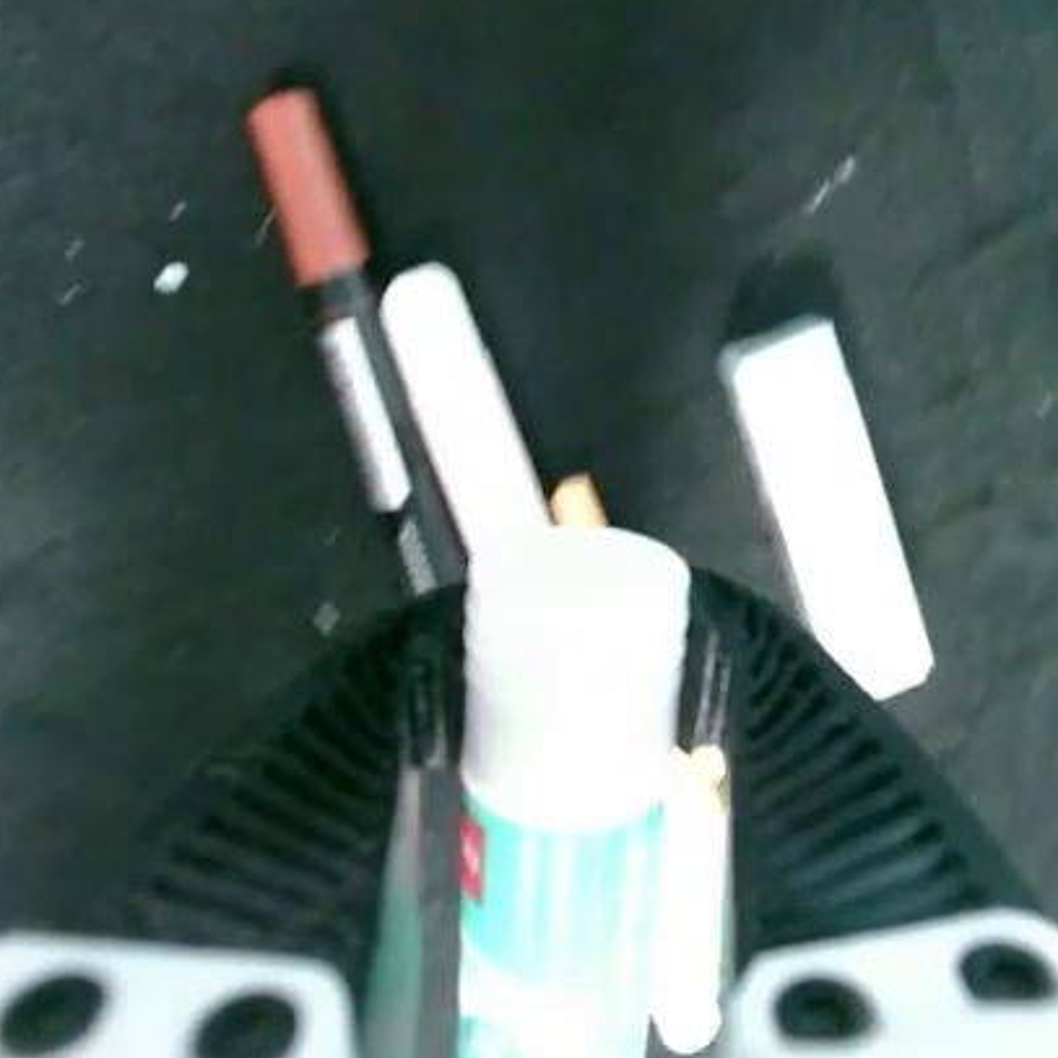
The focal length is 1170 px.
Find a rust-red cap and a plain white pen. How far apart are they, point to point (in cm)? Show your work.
Rust-red cap: pixel (310, 191), depth: about 18.3 cm
Plain white pen: pixel (461, 406), depth: about 19.0 cm
Offset across the image: about 4.0 cm
Depth offset = 19.0 - 18.3 = 0.7 cm
Distance = sqrt(offset across the image^2 + depth offset^2) = sqrt(4.0^2 + 0.7^2) = 4.1 cm
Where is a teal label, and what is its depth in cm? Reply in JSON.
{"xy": [549, 861], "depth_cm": 12.0}
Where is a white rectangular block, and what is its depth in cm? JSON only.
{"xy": [827, 497], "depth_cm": 20.1}
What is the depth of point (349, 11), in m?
0.186
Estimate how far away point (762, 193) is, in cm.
19.8
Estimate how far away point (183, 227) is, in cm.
18.9
